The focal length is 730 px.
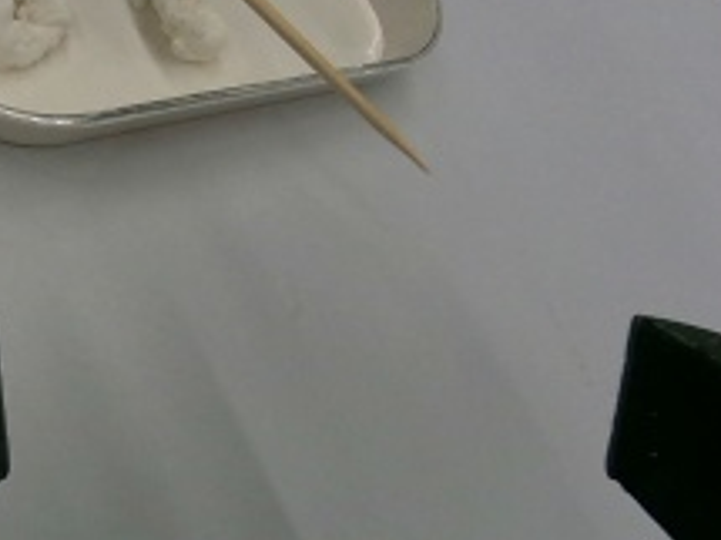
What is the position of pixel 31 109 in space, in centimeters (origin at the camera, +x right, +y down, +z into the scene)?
(-7.1, -3.5, 14.9)

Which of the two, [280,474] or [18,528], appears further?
[280,474]

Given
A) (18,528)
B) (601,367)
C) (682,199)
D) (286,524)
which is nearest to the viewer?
(18,528)

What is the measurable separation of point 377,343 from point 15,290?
84mm

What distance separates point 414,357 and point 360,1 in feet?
0.367

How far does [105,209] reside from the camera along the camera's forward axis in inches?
6.00

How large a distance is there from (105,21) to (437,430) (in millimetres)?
126

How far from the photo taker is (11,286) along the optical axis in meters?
0.134

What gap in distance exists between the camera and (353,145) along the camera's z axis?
20.2 centimetres

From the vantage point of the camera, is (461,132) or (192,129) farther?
(461,132)

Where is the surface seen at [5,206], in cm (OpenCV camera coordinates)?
(-7.2, -1.3, 14.0)

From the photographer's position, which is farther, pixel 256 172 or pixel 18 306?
pixel 256 172

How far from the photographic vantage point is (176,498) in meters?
0.134

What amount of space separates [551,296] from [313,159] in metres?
0.080

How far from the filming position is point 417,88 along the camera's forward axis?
0.228 m

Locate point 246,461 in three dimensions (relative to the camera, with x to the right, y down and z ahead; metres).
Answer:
(-0.023, 0.039, 0.146)

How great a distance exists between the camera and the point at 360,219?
0.192 metres

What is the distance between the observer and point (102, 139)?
15.9 centimetres

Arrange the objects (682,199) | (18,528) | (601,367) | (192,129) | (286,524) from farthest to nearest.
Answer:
1. (682,199)
2. (601,367)
3. (192,129)
4. (286,524)
5. (18,528)

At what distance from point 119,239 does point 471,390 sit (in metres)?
0.094

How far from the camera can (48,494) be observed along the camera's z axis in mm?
121

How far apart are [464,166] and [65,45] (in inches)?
4.62

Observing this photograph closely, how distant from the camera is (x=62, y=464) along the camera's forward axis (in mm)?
125
